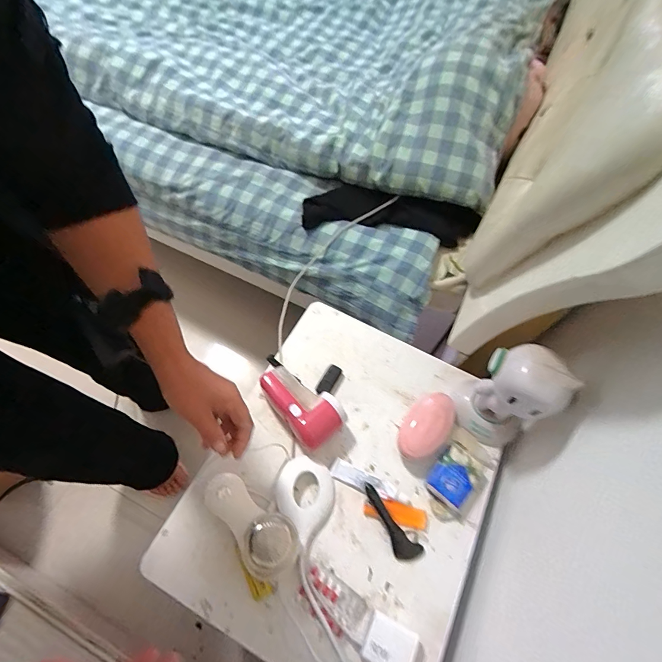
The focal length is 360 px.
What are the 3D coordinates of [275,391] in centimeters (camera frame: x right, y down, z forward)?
(-8.1, 8.8, 52.9)

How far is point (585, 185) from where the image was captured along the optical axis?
358 mm

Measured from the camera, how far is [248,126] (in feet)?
2.561

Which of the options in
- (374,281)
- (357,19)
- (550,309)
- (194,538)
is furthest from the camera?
(357,19)

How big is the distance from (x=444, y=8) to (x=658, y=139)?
3.549ft

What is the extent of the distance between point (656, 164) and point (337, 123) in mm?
635

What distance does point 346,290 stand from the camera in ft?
2.359

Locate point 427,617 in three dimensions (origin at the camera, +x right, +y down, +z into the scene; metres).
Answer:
(0.121, 0.361, 0.456)

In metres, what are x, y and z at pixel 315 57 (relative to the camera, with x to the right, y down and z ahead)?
(-0.043, -0.748, 0.990)

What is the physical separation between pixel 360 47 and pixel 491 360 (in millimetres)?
1003

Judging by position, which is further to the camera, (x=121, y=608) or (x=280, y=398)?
(x=121, y=608)

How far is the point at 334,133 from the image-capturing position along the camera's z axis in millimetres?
757

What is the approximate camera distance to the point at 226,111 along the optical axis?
0.801 meters

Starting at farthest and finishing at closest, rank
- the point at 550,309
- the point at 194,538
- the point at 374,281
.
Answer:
the point at 374,281
the point at 194,538
the point at 550,309

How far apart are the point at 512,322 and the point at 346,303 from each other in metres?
0.327

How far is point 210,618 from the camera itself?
440 mm

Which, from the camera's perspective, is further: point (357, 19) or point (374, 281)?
point (357, 19)

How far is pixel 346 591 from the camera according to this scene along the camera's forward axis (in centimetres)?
45.9

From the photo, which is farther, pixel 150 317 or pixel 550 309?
pixel 550 309

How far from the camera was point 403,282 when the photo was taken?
68.3 centimetres

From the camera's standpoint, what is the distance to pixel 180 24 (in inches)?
39.42

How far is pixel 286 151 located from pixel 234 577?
2.508 feet

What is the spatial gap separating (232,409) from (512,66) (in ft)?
2.710
